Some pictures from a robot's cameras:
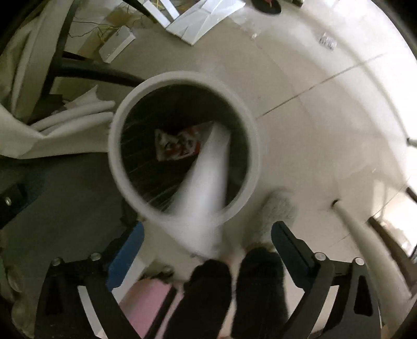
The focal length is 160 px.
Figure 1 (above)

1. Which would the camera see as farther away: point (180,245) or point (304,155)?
Point (180,245).
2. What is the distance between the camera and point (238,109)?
Approximately 6.9 in.
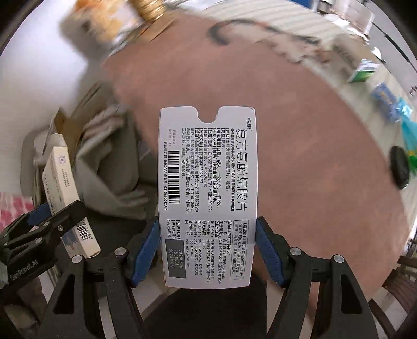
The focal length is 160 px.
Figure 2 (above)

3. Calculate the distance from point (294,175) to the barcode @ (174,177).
Approximately 5.5 in.
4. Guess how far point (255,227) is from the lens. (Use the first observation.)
Approximately 18.0 in.
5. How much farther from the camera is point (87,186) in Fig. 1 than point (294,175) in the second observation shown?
8.9 in.
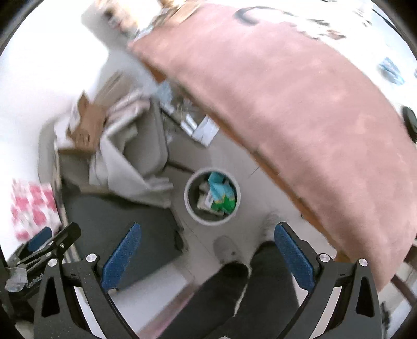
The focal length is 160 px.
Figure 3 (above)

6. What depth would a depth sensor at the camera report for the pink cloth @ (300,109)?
Approximately 7.4 in.
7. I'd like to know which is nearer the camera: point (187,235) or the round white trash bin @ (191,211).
The round white trash bin @ (191,211).
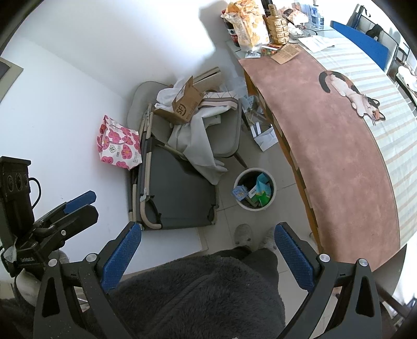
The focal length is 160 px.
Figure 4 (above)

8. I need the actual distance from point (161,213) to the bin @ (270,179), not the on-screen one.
Approximately 24.5 in.
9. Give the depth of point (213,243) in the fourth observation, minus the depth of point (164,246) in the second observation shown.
42.2 in.
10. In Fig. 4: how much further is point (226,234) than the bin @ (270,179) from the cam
Approximately 10.8 in.
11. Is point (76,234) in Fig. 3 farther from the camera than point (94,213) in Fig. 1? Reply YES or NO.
NO.
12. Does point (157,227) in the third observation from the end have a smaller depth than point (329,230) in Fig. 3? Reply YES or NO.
YES.
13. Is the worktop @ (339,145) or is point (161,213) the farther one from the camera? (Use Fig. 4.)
Point (161,213).
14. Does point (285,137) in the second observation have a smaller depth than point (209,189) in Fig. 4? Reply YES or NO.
YES.
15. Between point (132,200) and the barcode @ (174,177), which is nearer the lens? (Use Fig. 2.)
The barcode @ (174,177).
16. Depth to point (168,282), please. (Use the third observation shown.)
Approximately 29.1 in.
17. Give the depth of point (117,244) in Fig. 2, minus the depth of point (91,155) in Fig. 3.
5.0 in.
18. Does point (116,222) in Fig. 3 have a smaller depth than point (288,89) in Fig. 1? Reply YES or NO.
NO.
